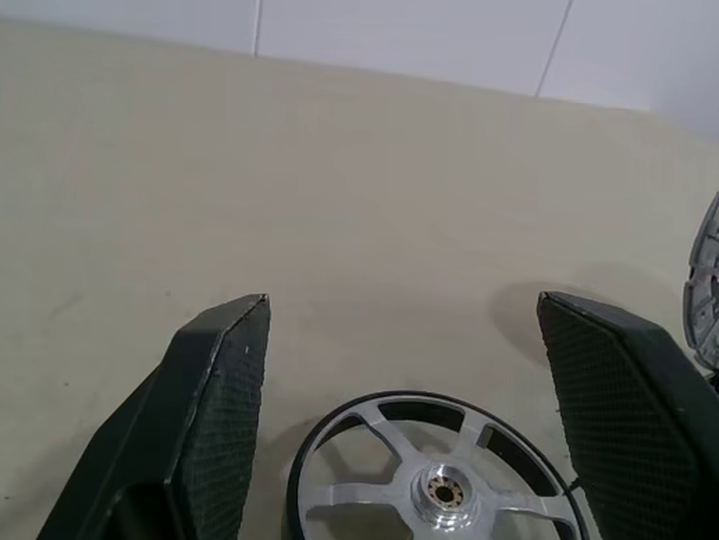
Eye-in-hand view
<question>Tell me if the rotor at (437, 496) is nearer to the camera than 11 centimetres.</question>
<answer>no</answer>
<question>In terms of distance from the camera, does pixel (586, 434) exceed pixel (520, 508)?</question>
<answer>no</answer>
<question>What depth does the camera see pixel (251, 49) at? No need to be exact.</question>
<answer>approx. 63 centimetres</answer>
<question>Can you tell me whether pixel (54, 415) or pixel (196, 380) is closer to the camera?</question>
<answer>pixel (196, 380)</answer>
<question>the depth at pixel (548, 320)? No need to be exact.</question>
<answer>approx. 10 centimetres</answer>
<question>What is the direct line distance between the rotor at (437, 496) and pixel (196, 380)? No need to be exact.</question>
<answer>approx. 11 centimetres</answer>
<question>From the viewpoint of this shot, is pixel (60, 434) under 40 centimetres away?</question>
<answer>yes</answer>
